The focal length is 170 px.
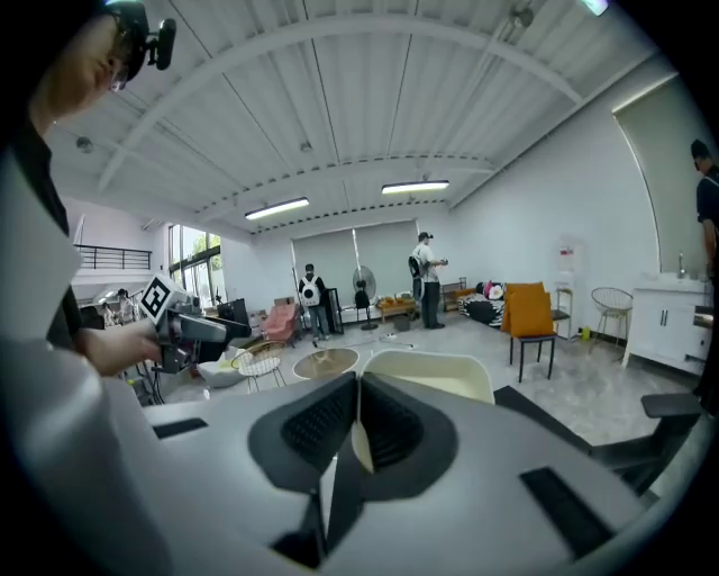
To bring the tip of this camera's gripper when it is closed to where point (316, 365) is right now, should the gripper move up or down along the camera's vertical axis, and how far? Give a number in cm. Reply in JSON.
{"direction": "down", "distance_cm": 74.9}

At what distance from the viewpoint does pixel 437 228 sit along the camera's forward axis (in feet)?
14.384

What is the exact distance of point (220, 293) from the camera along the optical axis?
14.504 ft

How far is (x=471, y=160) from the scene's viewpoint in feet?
7.393

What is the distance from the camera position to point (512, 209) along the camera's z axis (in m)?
2.309

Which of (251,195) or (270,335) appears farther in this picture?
(270,335)

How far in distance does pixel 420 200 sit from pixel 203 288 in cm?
764.1

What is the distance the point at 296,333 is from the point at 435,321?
10.619 feet

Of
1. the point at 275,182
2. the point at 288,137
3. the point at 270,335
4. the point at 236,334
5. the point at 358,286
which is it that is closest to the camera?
the point at 236,334

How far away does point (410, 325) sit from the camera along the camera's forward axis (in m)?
3.591

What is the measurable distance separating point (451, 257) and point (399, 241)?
1537 millimetres

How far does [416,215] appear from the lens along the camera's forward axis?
4369mm

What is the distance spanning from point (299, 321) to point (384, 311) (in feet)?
7.177

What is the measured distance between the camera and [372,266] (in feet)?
15.165

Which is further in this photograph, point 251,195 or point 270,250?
point 270,250

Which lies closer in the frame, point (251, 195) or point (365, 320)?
point (251, 195)

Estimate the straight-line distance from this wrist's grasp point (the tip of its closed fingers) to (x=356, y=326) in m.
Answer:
4.303

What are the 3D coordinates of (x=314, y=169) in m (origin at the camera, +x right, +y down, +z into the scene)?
(-0.755, -1.866, 2.276)

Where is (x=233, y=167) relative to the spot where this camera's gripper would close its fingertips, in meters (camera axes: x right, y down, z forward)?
(-1.777, -1.733, 1.591)

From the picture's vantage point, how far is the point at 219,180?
1.829m

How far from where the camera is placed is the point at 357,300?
14.418ft

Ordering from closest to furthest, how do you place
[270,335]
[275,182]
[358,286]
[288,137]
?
[288,137], [275,182], [270,335], [358,286]

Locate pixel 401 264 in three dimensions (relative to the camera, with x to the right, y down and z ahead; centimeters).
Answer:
(109.7, -66.3, 462.6)

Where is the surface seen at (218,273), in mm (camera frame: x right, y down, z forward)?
(-4894, -503, 4740)

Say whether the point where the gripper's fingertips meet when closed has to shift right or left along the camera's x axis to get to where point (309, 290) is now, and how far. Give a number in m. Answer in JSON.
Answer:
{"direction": "left", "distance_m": 1.120}

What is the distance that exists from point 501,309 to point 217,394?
14.221 ft

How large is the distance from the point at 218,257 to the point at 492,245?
786.8 centimetres
